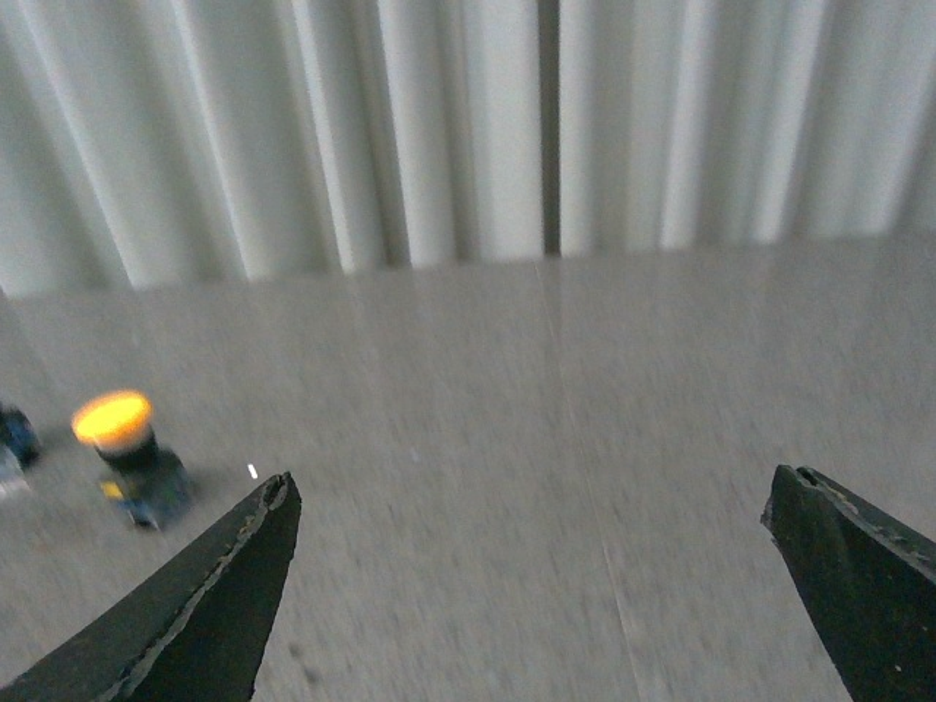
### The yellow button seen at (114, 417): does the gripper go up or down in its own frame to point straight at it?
down

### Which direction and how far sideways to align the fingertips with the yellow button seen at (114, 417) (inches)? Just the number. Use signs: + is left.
8.0

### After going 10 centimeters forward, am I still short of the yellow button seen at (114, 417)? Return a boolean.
True

